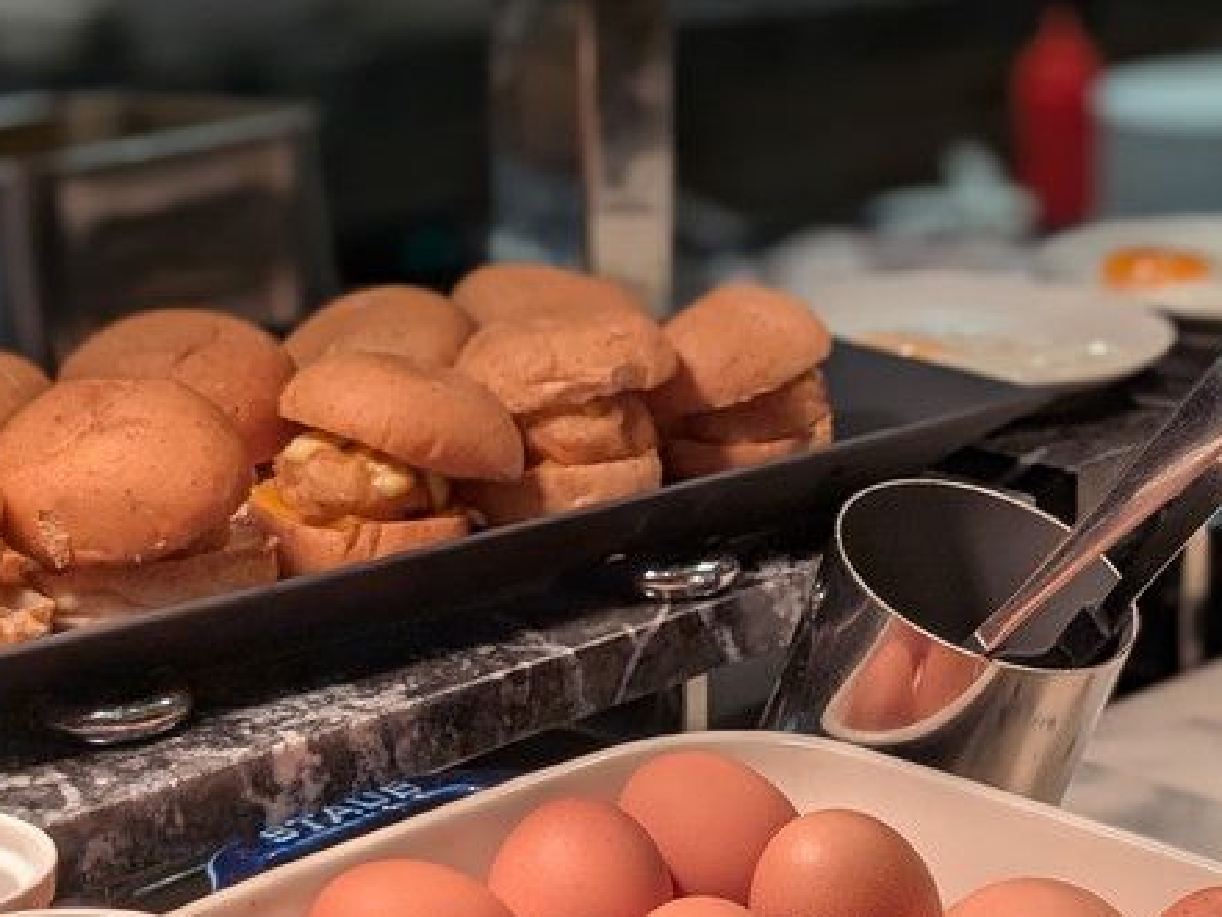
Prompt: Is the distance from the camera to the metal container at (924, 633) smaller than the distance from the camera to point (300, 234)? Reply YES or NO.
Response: YES.

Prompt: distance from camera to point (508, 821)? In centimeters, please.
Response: Roughly 97.2 cm.

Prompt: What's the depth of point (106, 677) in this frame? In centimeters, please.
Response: Somewhere near 97.5 cm.

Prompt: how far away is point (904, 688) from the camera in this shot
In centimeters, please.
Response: It's about 101.3 cm away.

